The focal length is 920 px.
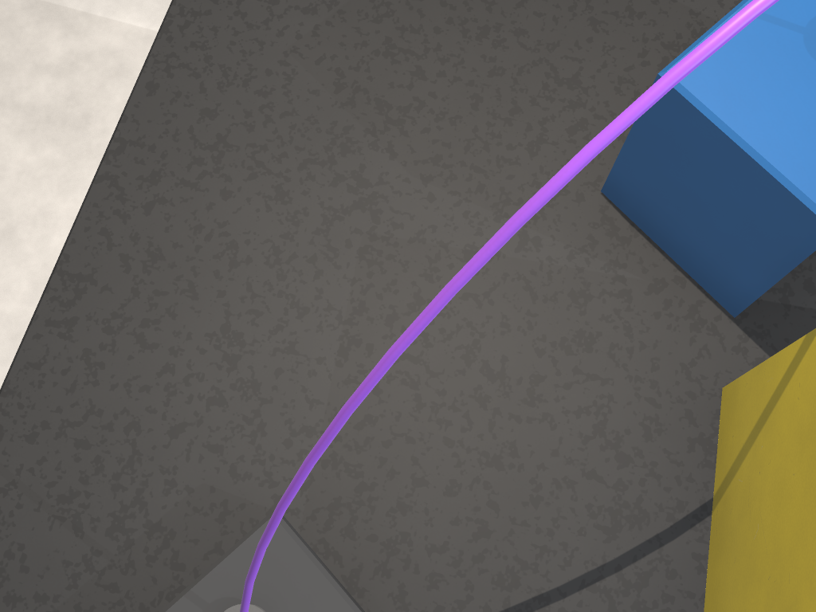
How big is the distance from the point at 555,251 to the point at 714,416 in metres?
0.107

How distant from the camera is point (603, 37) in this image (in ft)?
1.591

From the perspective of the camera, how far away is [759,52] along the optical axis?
35.3 centimetres

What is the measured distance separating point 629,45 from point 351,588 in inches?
12.10

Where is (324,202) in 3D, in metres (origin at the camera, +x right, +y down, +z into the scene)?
(-0.041, -0.051, 0.457)

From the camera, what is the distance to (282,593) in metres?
0.377

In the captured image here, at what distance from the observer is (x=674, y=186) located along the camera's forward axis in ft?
1.308

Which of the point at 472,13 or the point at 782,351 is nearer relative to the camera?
the point at 782,351

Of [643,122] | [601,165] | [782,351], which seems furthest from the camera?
[601,165]

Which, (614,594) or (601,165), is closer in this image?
(614,594)

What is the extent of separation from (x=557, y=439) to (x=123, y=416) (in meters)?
0.201

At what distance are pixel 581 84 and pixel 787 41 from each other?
135 mm

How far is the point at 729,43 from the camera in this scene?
354 millimetres

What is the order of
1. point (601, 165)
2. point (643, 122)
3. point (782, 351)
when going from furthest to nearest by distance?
point (601, 165) → point (643, 122) → point (782, 351)

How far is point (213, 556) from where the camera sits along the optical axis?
1.335 feet

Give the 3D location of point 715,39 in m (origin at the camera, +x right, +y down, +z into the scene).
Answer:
(0.062, -0.054, 0.185)

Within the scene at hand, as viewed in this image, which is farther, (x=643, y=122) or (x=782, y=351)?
(x=643, y=122)

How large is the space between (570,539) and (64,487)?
0.751 feet

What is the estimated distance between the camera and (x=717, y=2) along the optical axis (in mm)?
491

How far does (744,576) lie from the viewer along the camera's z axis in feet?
1.176

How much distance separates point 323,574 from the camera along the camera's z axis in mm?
379

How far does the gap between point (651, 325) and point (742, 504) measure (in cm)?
9.8

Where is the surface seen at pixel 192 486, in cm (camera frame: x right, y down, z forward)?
(-9.8, 8.2, 41.6)
